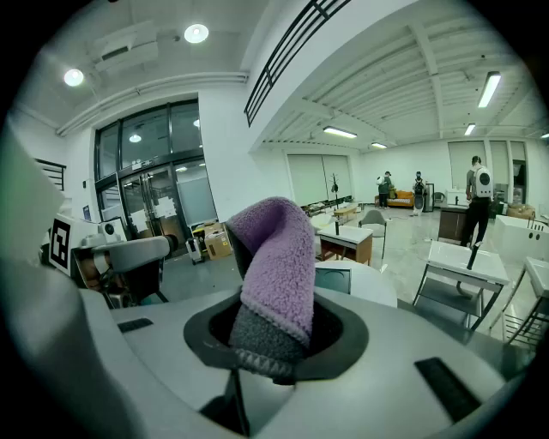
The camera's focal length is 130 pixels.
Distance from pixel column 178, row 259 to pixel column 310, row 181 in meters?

It comes to 4.77 metres.

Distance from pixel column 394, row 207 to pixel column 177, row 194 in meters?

It comes to 7.59 metres.

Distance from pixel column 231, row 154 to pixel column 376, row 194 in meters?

It comes to 5.76 metres.

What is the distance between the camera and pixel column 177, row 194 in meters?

I'd say 2.92 metres.

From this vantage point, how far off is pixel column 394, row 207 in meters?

About 4.28 metres.

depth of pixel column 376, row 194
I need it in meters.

Roughly 4.75 metres.

